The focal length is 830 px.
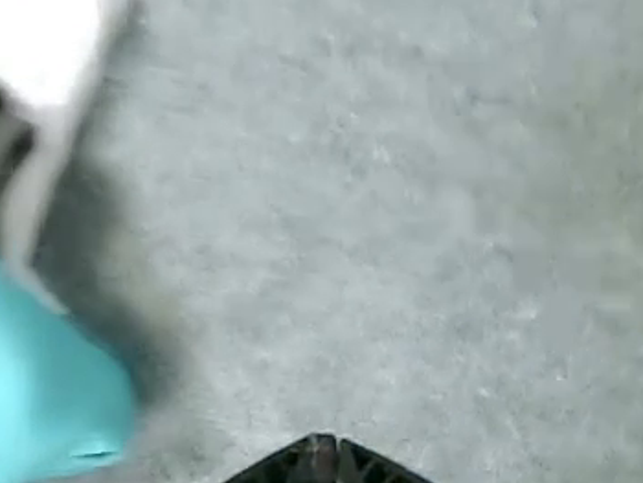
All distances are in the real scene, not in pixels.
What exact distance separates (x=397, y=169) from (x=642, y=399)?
0.325 feet

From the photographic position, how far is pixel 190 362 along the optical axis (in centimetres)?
25.1

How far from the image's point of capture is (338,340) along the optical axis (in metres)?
0.247

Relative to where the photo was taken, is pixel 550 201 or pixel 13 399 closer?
pixel 13 399

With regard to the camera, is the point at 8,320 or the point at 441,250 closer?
the point at 8,320

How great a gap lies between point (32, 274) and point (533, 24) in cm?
16.3

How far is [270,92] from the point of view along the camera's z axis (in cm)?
25.1

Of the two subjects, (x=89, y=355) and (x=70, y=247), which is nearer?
(x=89, y=355)

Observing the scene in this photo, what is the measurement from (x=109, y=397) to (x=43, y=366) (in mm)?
24

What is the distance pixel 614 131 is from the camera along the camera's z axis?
0.796 feet

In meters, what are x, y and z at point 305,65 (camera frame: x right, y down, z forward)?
(-0.004, -0.052, 0.251)

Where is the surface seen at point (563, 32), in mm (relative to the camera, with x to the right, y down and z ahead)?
(71, -61, 245)

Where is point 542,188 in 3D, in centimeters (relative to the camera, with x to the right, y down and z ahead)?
(6.5, -1.6, 24.4)

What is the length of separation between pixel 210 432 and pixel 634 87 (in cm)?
16.1

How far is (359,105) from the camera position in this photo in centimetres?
24.9

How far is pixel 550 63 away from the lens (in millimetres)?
245

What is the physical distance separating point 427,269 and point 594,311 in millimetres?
51

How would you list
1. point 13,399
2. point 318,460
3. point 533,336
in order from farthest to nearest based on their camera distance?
point 533,336 → point 13,399 → point 318,460

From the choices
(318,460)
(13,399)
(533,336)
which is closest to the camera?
(318,460)

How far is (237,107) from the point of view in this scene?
9.92 inches

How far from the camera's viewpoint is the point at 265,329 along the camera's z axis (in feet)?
0.817

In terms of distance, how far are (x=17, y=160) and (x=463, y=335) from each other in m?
0.137

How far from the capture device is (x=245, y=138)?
251 millimetres
